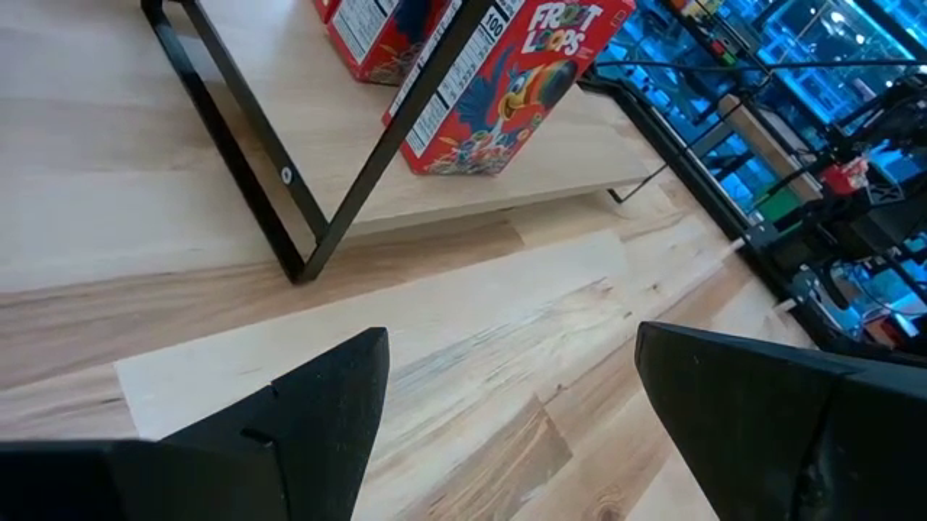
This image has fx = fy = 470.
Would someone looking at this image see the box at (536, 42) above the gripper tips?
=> Yes.
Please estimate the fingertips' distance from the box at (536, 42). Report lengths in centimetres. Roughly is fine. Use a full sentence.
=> Measured at the fingertips, my distance to the box at (536, 42) is 15 centimetres.
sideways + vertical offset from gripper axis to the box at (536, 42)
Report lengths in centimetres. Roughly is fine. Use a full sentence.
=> The alignment correction needed for the box at (536, 42) in the tool frame is 2 centimetres right and 8 centimetres up.
